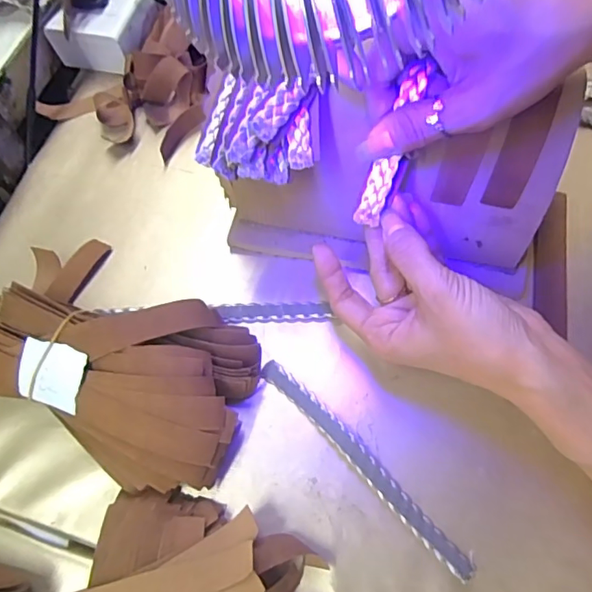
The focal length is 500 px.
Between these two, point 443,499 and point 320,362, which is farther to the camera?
point 320,362

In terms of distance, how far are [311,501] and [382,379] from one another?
89 millimetres

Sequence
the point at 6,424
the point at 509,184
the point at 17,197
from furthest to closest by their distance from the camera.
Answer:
the point at 17,197
the point at 6,424
the point at 509,184

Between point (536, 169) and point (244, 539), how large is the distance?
25.7 centimetres

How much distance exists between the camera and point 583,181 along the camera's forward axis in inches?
14.63

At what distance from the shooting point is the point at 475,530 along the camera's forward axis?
28.8 centimetres

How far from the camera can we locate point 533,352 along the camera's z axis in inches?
9.43

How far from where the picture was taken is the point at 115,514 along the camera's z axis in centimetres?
29.2

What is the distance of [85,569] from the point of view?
0.984 ft

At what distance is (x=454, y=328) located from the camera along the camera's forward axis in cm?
25.1

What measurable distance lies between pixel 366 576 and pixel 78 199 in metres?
0.336

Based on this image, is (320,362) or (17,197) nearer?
(320,362)

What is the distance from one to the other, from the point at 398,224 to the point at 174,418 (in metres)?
0.165

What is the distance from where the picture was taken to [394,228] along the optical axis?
272mm

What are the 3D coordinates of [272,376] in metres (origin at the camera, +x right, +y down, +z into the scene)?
(-0.015, 0.053, 0.326)

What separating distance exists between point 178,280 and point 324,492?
0.176 meters

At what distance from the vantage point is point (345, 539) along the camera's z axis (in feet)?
0.950

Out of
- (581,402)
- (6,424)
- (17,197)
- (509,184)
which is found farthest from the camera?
(17,197)

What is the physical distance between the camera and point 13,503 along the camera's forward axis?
31.0 cm

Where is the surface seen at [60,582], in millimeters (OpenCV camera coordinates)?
(-142, 174, 299)

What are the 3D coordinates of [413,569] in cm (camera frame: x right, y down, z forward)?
(6.9, 16.0, 28.2)

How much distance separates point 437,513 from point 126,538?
0.181m

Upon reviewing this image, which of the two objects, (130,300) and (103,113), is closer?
(130,300)
